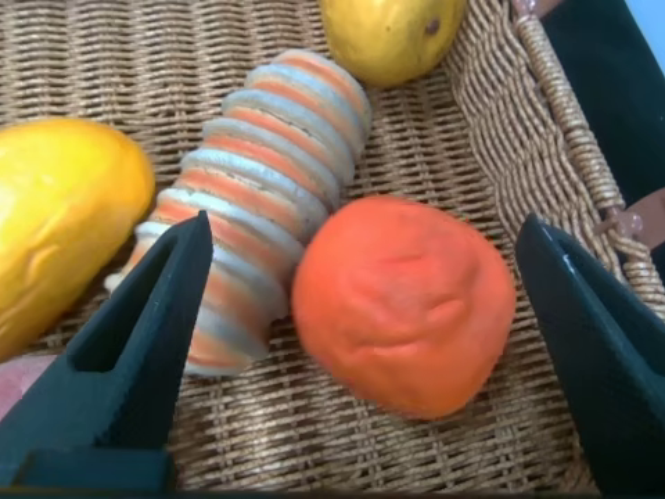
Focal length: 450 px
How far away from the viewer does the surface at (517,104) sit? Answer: Approx. 20.6 cm.
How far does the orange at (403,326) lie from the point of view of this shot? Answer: Approx. 13.1 cm.
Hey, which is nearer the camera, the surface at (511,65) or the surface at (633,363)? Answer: The surface at (633,363).
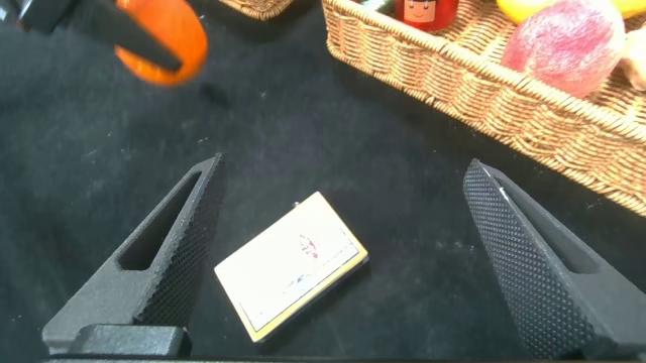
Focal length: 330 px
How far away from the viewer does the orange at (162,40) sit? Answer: Approx. 25.5 cm.
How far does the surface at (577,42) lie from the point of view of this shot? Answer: Approx. 20.2 cm.
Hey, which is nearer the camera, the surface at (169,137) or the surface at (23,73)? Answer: The surface at (169,137).
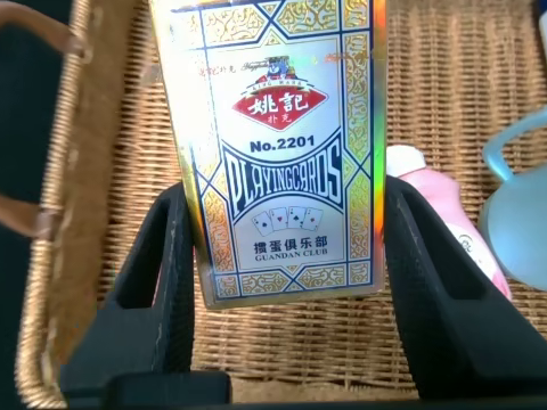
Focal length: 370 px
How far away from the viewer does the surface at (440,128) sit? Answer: Approx. 26.9 cm.
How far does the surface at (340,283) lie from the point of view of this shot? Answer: Approx. 12.0 cm.
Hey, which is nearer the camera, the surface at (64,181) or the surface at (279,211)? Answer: The surface at (279,211).
